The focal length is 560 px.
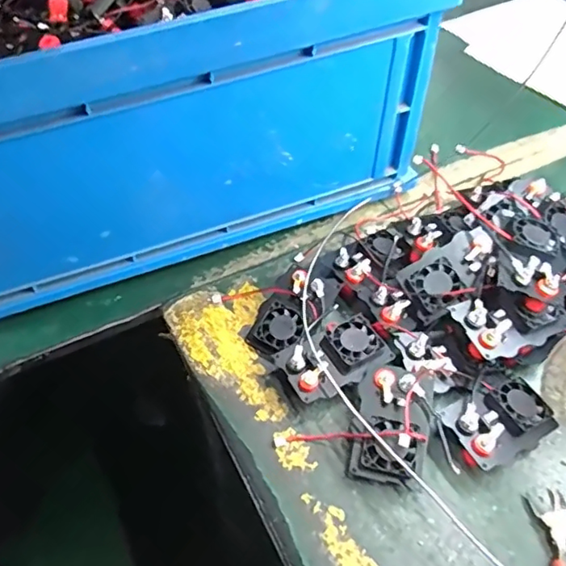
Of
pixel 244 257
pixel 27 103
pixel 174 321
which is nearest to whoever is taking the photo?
pixel 27 103

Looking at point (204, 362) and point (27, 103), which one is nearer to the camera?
point (27, 103)

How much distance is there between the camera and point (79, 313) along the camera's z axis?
539 millimetres

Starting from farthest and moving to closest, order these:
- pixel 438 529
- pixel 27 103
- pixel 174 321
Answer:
pixel 174 321 → pixel 438 529 → pixel 27 103

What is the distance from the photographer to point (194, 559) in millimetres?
927

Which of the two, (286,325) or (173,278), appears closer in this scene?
(286,325)

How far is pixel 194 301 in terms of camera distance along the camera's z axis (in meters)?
0.54

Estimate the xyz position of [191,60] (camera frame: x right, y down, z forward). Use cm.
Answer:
(-7.0, -16.8, 41.7)

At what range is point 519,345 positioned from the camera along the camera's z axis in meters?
0.48

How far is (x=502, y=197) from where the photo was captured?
571mm

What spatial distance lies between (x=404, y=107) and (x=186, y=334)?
299 millimetres

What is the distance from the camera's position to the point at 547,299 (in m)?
0.47

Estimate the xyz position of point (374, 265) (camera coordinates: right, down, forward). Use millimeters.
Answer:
(88, -17, 554)

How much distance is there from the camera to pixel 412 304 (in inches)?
20.30

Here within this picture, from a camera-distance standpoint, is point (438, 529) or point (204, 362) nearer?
point (438, 529)

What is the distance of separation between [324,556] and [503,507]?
141mm

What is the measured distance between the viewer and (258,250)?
0.59 meters

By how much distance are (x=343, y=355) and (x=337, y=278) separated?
9.2cm

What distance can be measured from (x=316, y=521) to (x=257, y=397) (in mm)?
110

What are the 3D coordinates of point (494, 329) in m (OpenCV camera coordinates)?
(0.171, 0.038, 0.471)

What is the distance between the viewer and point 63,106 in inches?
15.61

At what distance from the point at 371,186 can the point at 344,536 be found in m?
0.35

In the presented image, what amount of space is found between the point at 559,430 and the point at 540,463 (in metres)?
0.04
